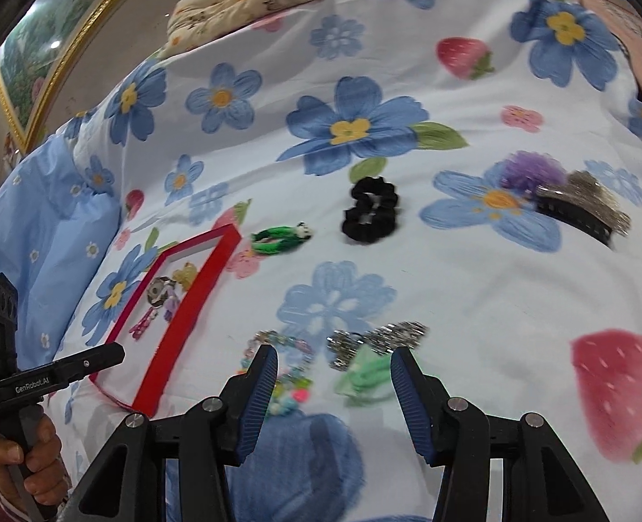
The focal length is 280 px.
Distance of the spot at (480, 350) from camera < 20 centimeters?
yes
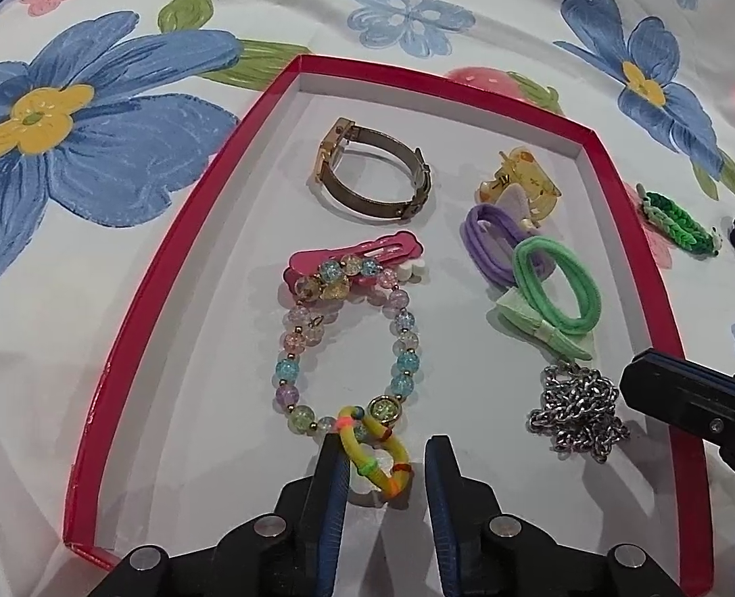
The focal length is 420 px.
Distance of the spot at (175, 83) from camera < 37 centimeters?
yes
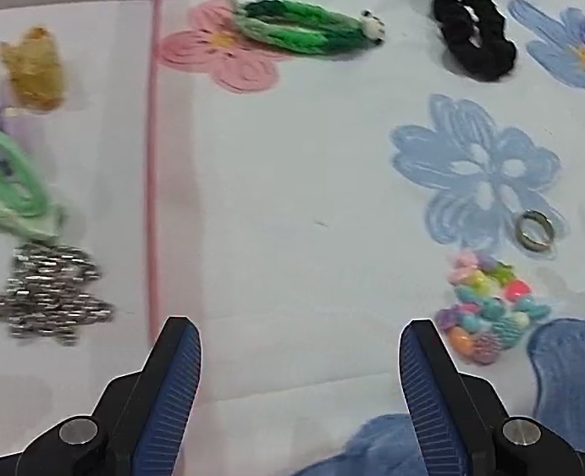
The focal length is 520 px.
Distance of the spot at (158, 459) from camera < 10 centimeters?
yes
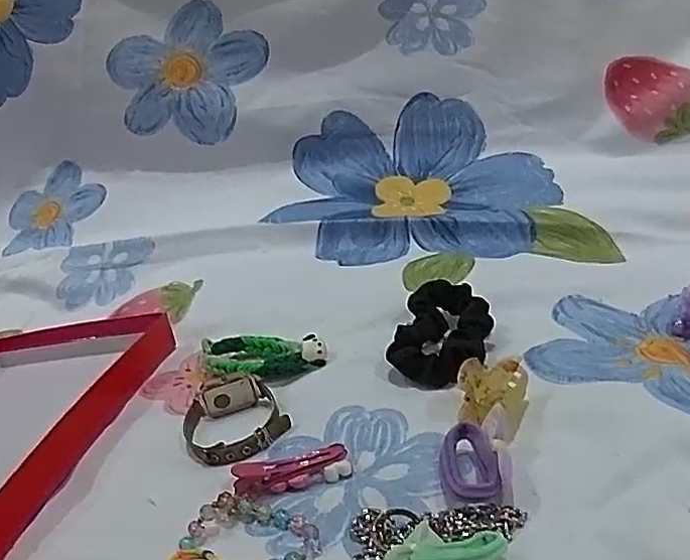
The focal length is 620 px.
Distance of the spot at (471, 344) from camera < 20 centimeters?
no
